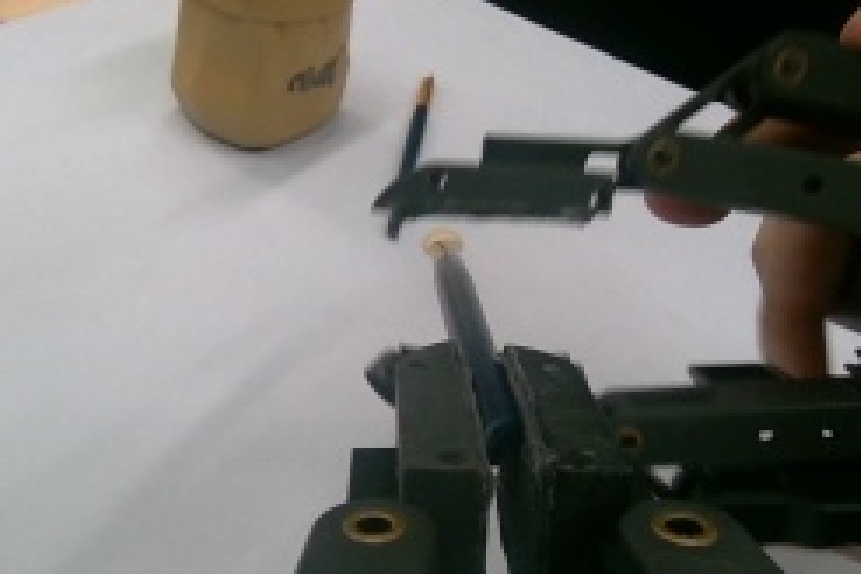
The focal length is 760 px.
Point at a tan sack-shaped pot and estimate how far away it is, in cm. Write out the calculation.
Pixel: (264, 29)
Edge pixels: (176, 64), (348, 64)
Apparent size = 348 - 176 = 172 px
Real size: about 7.8 cm
Distance = focal length * real size / apparent size = 760 * 7.8 / 172 = 34.5 cm
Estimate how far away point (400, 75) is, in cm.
42.5
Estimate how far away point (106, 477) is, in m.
0.23
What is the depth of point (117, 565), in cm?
21.4
